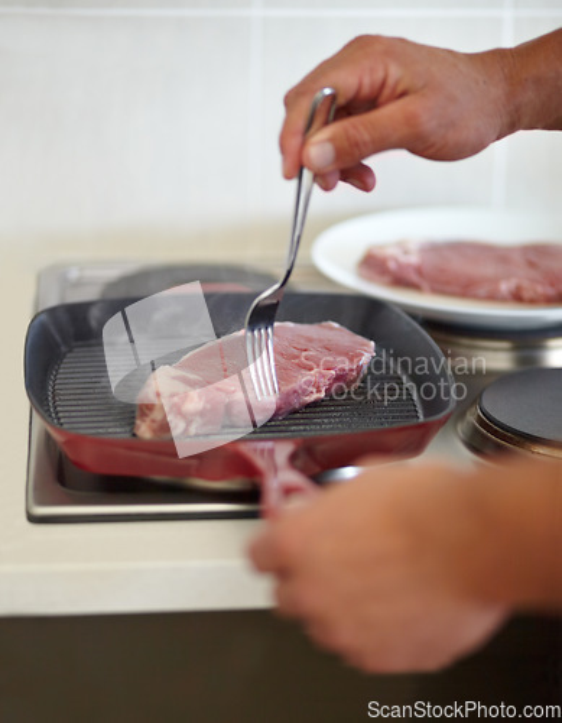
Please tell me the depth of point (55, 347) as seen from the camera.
90.5 cm
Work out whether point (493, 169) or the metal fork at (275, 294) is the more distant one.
point (493, 169)
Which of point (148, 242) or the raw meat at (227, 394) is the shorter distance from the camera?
the raw meat at (227, 394)
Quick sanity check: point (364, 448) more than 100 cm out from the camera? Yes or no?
no
